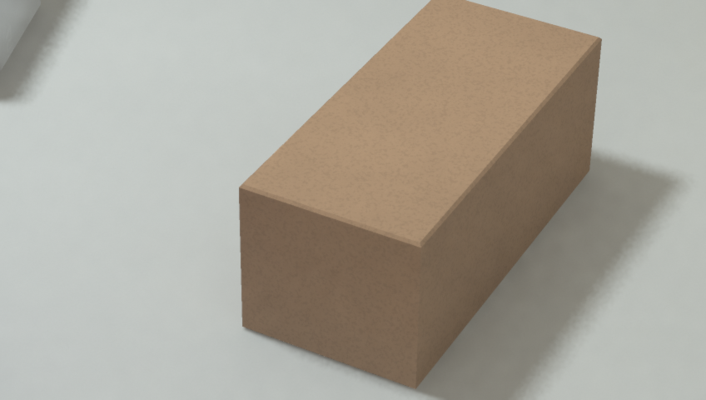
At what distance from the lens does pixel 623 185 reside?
24.75 inches

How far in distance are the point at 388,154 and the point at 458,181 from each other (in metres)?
0.022

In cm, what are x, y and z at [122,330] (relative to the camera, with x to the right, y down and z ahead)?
(-6.3, 3.6, 57.0)

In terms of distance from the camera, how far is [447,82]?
585 mm

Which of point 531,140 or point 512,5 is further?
point 512,5

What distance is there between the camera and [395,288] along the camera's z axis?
0.535 meters

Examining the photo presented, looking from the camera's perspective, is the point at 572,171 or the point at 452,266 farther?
the point at 572,171

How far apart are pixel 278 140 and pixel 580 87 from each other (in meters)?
0.101

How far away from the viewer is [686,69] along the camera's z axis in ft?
2.240

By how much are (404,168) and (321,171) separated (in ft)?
0.072

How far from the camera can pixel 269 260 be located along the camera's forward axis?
552 millimetres

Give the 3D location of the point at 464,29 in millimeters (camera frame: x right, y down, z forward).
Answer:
(33, -50, 608)

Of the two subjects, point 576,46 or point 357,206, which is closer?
point 357,206

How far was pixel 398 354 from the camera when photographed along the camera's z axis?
0.546 metres

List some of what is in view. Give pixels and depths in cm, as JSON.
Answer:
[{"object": "box", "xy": [417, 187], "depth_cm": 54.3}]

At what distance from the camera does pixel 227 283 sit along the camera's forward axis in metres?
0.587

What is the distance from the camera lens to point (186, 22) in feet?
2.308

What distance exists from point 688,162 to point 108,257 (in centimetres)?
18.1
